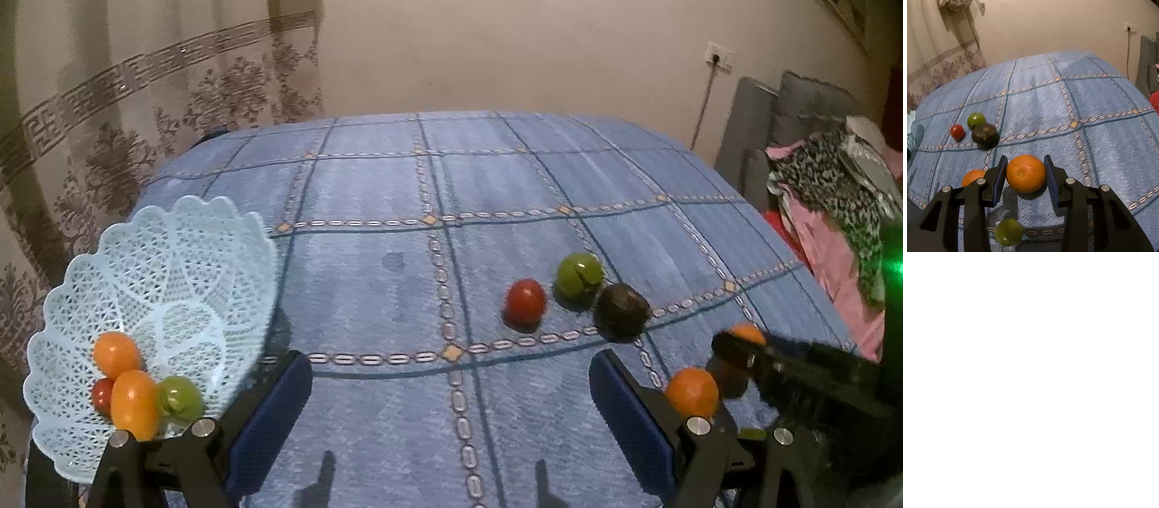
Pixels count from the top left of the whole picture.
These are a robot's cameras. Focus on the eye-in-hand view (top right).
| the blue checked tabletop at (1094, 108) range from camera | 17.4 cm. |
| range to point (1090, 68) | 26.7 cm. |
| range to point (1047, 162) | 10.9 cm. |
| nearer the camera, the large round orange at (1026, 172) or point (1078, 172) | The large round orange at (1026, 172). |
